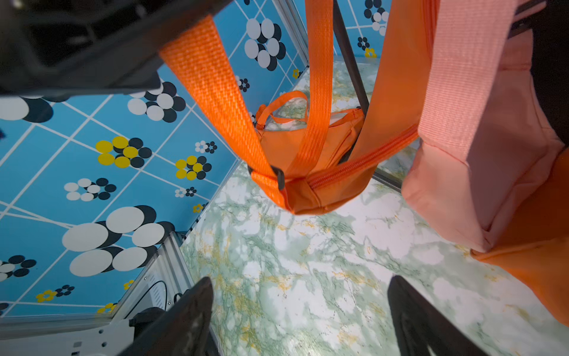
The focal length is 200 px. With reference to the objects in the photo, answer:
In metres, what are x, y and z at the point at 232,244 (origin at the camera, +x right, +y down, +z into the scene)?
(-0.154, 0.160, 0.486)

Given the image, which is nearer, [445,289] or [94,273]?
[445,289]

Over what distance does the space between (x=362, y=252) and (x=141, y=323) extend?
472mm

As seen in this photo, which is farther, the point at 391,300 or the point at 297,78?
the point at 297,78

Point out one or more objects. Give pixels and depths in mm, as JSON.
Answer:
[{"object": "strap", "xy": [212, 85], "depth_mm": 86}]

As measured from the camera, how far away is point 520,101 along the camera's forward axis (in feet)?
0.87

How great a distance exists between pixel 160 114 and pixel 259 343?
1.752 feet

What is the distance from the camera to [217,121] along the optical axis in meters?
0.09

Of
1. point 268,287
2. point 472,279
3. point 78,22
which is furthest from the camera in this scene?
point 268,287

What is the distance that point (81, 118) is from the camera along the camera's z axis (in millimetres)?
419

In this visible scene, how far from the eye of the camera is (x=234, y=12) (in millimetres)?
534

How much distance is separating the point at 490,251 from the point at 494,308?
0.434 ft

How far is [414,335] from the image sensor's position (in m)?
0.07

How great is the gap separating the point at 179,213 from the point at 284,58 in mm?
591

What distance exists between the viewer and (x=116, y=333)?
338 mm

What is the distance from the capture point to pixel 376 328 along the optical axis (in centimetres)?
29.6

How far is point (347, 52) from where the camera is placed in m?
0.30

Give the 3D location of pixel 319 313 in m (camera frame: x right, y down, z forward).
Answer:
(0.040, 0.222, 0.340)
